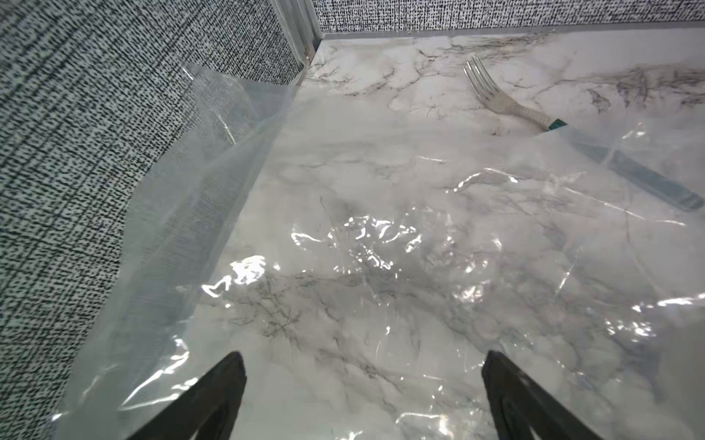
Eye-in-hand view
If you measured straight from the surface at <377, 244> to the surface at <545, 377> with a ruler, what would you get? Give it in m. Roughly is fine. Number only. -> 0.14
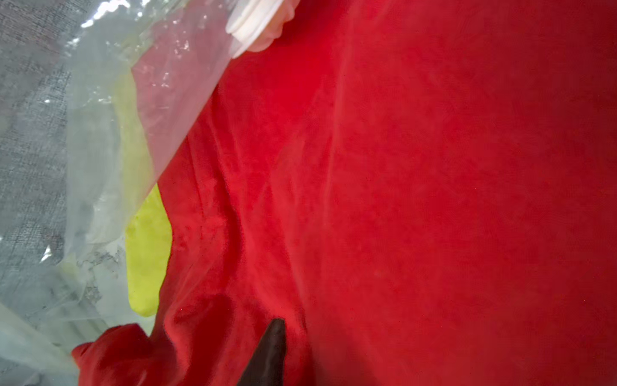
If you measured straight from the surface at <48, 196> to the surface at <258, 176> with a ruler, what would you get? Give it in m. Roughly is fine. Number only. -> 0.55
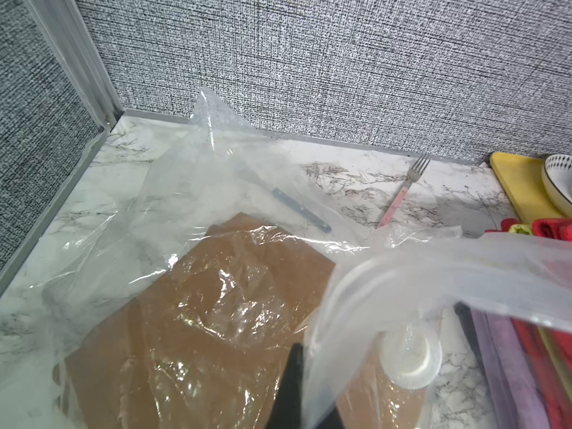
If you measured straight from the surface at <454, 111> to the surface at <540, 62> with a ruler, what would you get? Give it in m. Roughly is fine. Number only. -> 0.14
